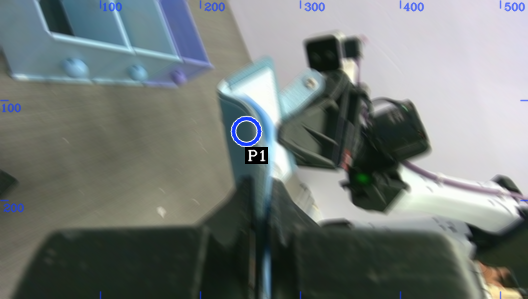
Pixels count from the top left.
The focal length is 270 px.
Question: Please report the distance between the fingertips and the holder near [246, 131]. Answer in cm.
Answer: 3 cm

